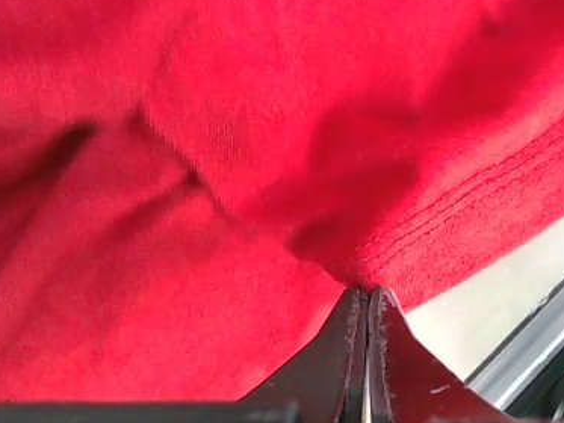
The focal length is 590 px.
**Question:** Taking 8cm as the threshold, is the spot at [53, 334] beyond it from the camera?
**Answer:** Yes

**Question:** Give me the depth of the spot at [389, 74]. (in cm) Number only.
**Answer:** 16.4

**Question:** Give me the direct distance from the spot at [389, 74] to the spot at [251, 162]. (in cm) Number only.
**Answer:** 4.8

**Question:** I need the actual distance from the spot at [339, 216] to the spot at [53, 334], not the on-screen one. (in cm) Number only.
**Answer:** 7.4

